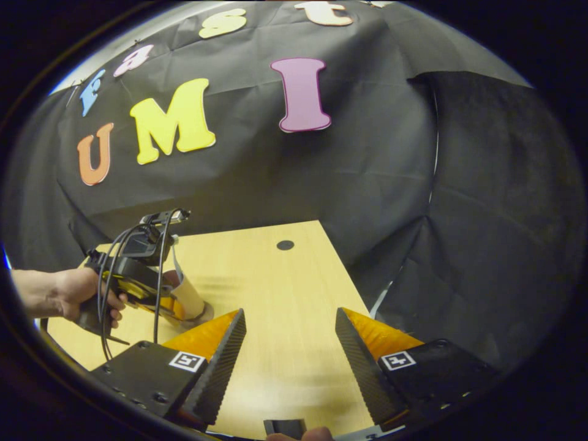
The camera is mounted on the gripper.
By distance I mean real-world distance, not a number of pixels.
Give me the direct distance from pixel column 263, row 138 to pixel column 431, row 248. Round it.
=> 0.72m.
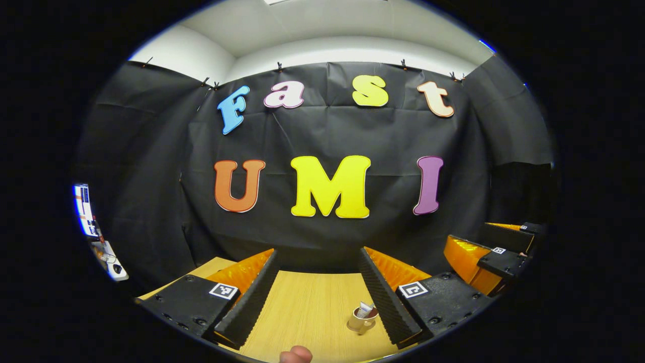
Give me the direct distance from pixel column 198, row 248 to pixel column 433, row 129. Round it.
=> 1.05m.
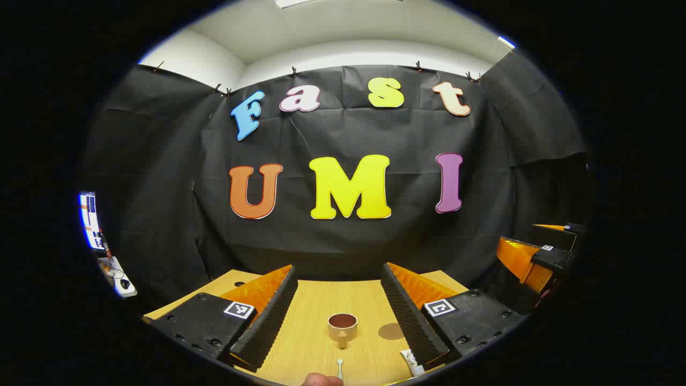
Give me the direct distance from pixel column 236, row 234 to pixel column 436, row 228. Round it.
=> 0.93m.
